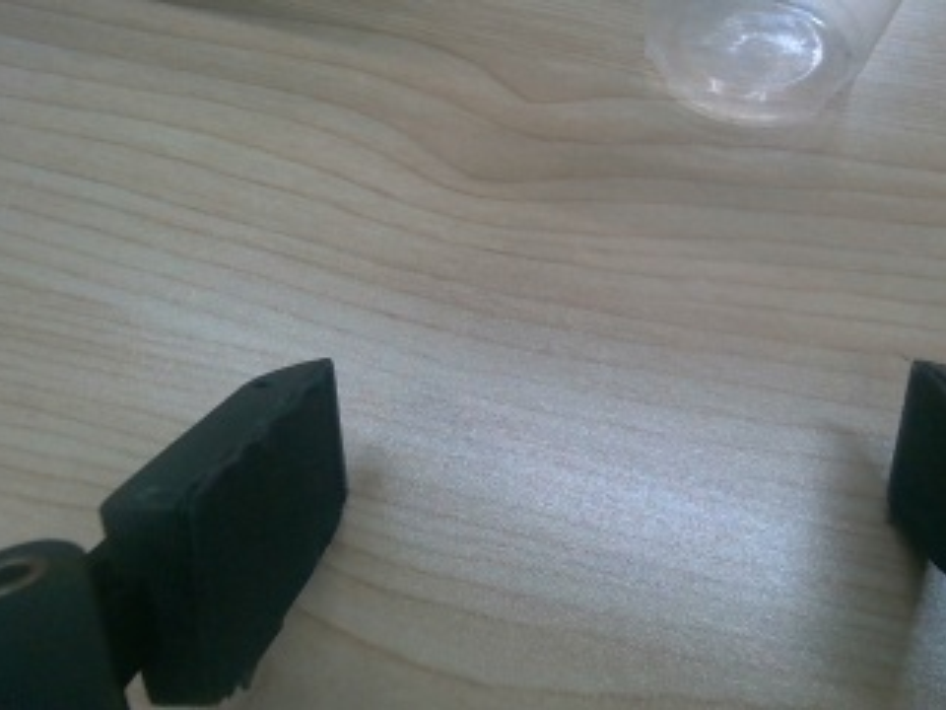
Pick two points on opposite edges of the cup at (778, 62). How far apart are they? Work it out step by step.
True span ≈ 4.8 cm
Edge pixels: (651, 62), (864, 62)
Span in the image = 864 − 651 = 213 px
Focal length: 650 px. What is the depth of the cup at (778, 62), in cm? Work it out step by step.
Depth = focal length × true span / span in the image = 650 × 4.8 / 213 = 14.6 cm
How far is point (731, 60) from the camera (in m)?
0.147
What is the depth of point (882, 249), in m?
0.124
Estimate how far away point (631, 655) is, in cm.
9.1
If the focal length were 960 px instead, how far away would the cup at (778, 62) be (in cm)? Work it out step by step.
Depth = focal length × true span / span in the image = 960 × 4.8 / 213 = 21.6 cm
